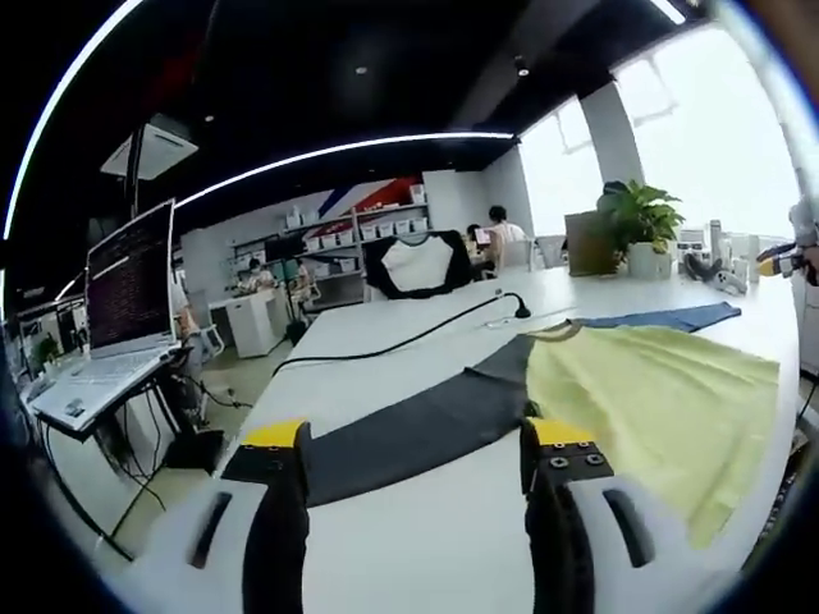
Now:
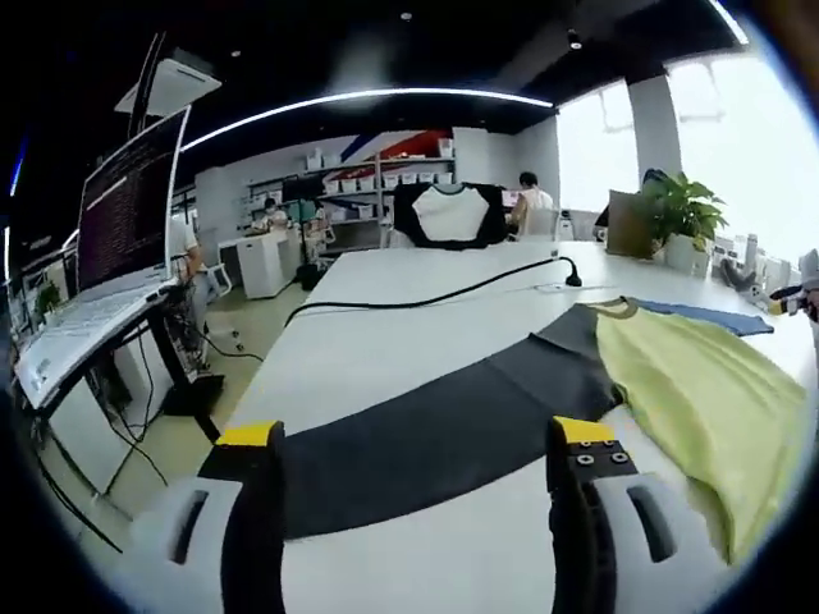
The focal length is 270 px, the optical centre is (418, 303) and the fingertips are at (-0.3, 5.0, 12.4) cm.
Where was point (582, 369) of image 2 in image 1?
[505, 392]
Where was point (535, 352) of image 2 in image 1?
[467, 383]
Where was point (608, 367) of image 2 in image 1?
[529, 389]
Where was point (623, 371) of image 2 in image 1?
[545, 390]
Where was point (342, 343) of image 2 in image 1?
[315, 389]
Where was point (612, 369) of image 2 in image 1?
[533, 389]
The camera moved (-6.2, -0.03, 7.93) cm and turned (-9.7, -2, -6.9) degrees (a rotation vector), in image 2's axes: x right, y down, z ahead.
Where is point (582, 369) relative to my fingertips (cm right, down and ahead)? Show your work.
In image 1: (505, 392)
Lens distortion: too large to triangulate
Depth ≈ 23.1 cm
Right of the camera ≈ 16.6 cm
Down from the camera ≈ 6.6 cm
Offset = (right, down, depth) - fingertips = (16.6, 6.6, 23.1) - (-0.3, 5.0, 12.4) = (16.9, 1.6, 10.7) cm
Is that point where the fingertips would close? no
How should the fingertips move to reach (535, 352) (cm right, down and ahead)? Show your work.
In image 1: (467, 383)
Lens distortion: too large to triangulate
Depth ≈ 27.3 cm
Right of the camera ≈ 12.8 cm
Down from the camera ≈ 5.3 cm
Offset = (right, down, depth) - fingertips = (12.8, 5.3, 27.3) - (-0.3, 5.0, 12.4) = (13.1, 0.3, 14.9) cm
Is that point where the fingertips would close? no
